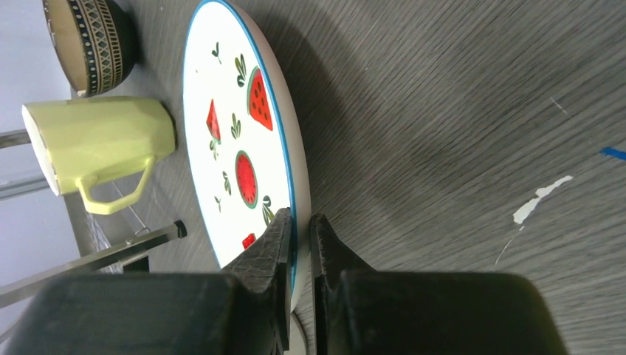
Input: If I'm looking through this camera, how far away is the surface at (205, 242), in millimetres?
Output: 368 mm.
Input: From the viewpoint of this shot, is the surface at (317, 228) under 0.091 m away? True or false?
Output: False.
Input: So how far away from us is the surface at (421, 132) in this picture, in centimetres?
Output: 14.8 cm.
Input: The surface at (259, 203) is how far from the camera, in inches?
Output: 8.4 in.
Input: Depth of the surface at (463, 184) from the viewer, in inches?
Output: 5.6 in.
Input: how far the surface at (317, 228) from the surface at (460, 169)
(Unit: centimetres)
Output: 7.1 cm.
